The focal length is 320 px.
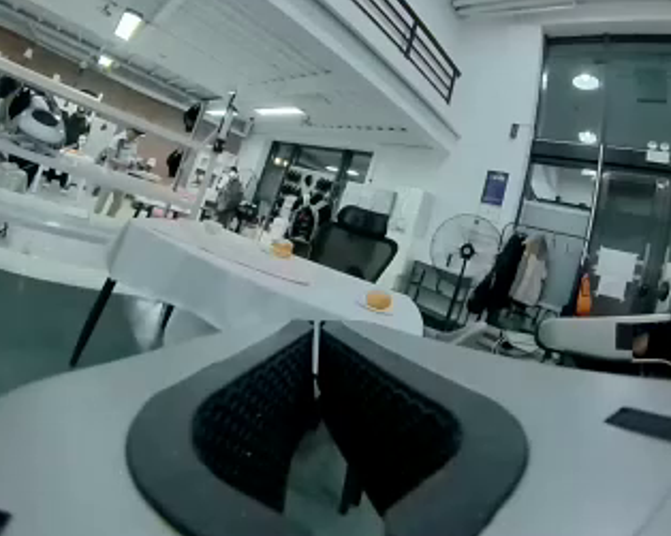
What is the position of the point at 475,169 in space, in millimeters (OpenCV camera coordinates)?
(1992, -1282, 4202)

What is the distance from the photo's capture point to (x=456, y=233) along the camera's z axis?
4.258 meters

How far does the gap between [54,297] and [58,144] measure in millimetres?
957

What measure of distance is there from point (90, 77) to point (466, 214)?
6728 mm

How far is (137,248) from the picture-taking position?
43.66 inches

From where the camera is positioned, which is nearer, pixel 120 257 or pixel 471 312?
pixel 120 257

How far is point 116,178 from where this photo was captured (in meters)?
1.937

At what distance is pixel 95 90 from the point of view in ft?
14.132

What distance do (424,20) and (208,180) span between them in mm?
3816

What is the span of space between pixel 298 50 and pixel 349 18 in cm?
97.4

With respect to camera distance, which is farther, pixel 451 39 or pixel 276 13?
pixel 451 39

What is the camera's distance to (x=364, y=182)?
5223 mm

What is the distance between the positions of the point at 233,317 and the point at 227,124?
1629mm

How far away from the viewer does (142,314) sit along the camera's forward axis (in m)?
1.992

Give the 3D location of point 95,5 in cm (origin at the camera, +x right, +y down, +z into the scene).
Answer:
(-284.1, -280.1, 227.3)

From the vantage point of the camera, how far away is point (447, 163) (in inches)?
174.88

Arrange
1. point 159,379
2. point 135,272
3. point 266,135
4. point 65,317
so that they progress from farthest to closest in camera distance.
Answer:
1. point 266,135
2. point 65,317
3. point 135,272
4. point 159,379

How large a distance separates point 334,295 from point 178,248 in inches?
22.77

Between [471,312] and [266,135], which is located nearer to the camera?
[471,312]

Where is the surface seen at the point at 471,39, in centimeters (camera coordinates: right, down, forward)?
(231.4, -351.6, 409.1)

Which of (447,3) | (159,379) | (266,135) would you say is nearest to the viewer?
(159,379)

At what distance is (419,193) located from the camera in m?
4.437

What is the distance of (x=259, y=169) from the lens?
5.462 metres
